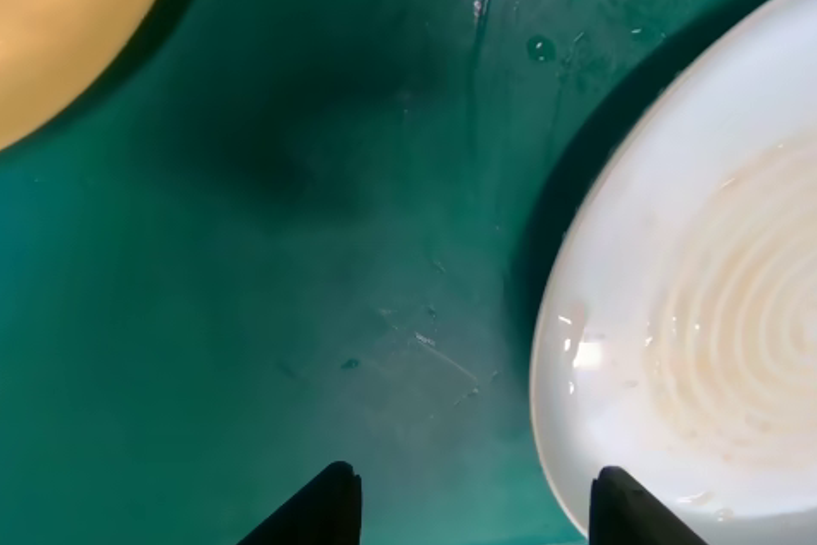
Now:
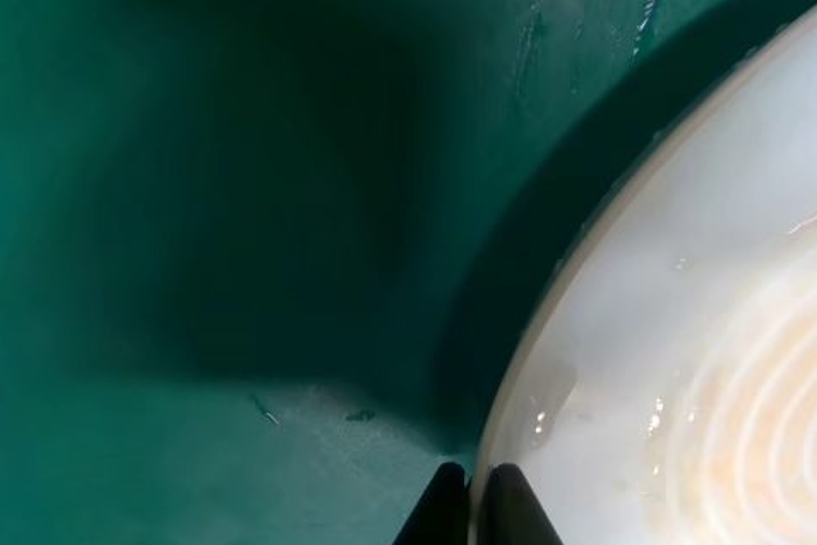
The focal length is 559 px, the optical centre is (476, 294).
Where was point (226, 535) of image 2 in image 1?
[280, 456]
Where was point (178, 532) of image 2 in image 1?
[248, 457]
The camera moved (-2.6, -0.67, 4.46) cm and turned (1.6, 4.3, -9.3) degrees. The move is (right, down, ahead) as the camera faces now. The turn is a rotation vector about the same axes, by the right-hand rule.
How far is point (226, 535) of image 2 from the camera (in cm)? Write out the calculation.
Match in image 1: (280, 456)
Lens distortion: small
Without the rotation = (280, 456) rotated by (-1.6, -4.3, 9.3) degrees = (204, 440)
Parallax in y = 440 - 535 = -95 px
Pixels from centre = 440 - 294 = 146 px
Depth = (focal length * move down - pixels from centre * move ahead) / parallax = (559 * (-0.67) - 146 * 4.46) / (-95) = (-374.53 - 651.16) / (-95) = -1025.69 / (-95) = 10.8 cm
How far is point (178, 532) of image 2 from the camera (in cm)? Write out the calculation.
Match in image 1: (248, 457)
Lens distortion: small
Without the rotation = (248, 457) rotated by (-1.6, -4.3, 9.3) degrees = (169, 436)
Parallax in y = 436 - 532 = -96 px
Pixels from centre = 436 - 294 = 142 px
Depth = (focal length * move down - pixels from centre * move ahead) / parallax = (559 * (-0.67) - 142 * 4.46) / (-96) = (-374.53 - 633.32) / (-96) = -1007.85 / (-96) = 10.5 cm
